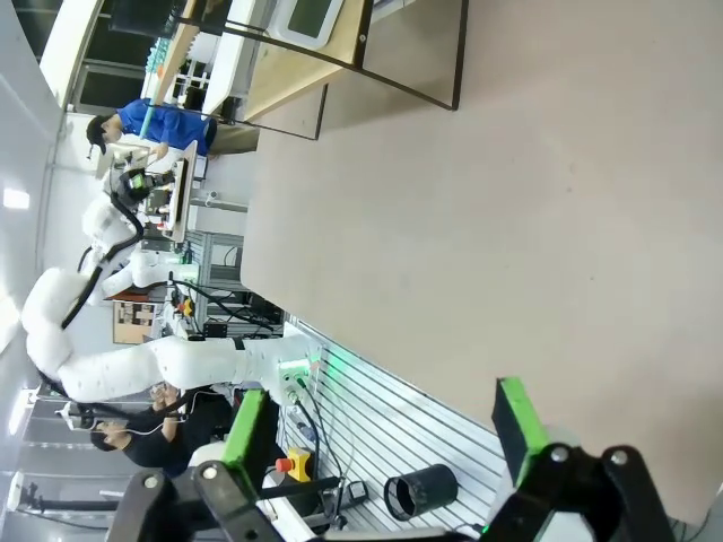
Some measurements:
<question>which one is more distant the spot at pixel <247, 232> or the spot at pixel <425, 459></question>
<answer>The spot at pixel <247, 232></answer>
<question>What's the depth of the spot at pixel <319, 147> in this frame?</question>
<answer>31.8 in</answer>
<question>Distance between the spot at pixel <484, 138> and the spot at pixel <425, 459> please</question>
<answer>22.2 in</answer>
